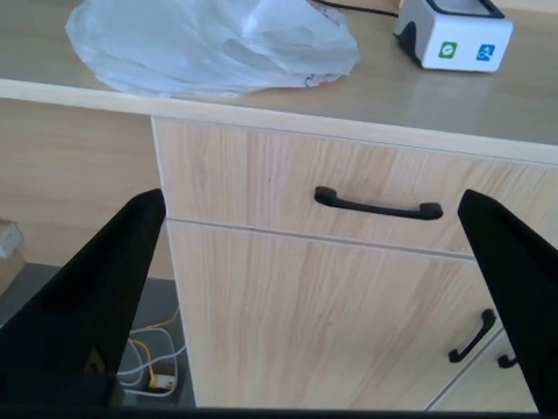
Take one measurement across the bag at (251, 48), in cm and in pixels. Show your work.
Actual size ≈ 26.7 cm
Edge pixels: (73, 48), (356, 48)
Size in the image = 356 - 73 = 283 px
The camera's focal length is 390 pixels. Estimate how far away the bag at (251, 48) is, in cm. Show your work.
Depth = focal length · actual size / size in the image = 390 · 26.7 / 283 = 36.8 cm
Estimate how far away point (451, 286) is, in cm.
44.7
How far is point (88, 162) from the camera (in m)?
1.072
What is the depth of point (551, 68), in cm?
41.9
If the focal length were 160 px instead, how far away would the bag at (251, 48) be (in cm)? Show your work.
Depth = focal length · actual size / size in the image = 160 · 26.7 / 283 = 15.1 cm
